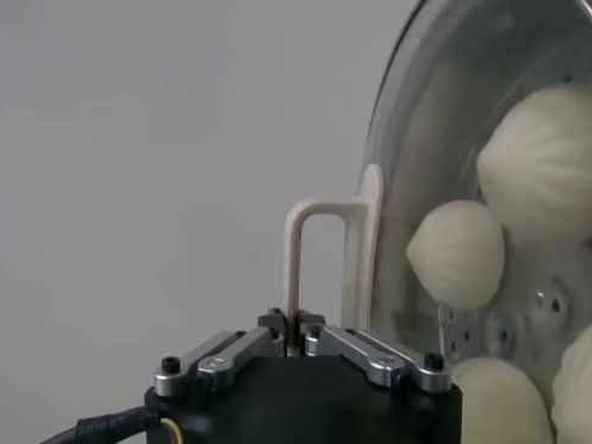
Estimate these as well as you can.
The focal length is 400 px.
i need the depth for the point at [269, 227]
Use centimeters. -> 54.5 cm
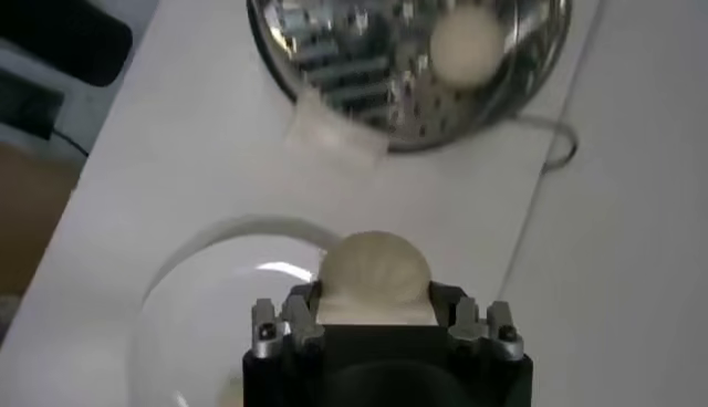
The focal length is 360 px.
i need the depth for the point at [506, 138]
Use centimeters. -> 56.3 cm
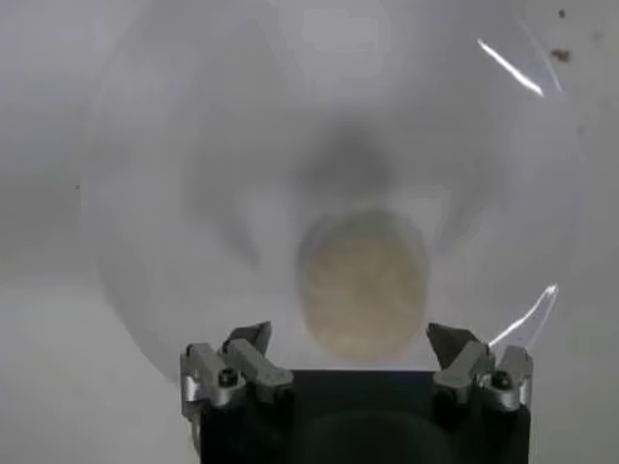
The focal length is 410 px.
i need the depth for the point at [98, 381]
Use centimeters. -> 27.5 cm
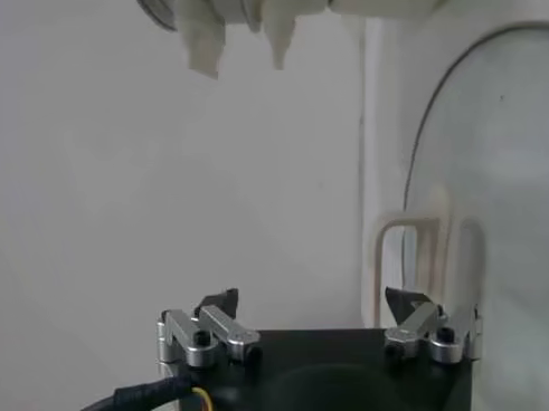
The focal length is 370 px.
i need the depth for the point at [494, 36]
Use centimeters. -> 20.8 cm
